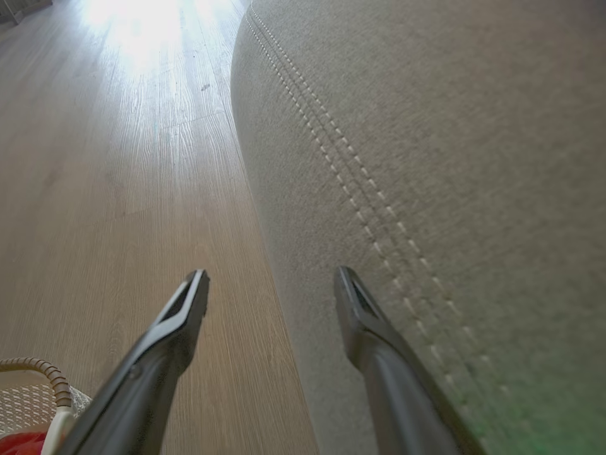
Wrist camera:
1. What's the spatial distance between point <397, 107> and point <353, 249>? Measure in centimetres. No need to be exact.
It comes to 6 centimetres.
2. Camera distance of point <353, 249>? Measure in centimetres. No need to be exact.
12 centimetres, roughly.
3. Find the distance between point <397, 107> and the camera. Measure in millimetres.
It's 122 millimetres away.
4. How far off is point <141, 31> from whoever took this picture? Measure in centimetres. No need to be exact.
It's 120 centimetres away.
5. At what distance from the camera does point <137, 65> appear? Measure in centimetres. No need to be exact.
Point <137, 65> sits about 99 centimetres away.
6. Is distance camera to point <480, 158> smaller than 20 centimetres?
yep
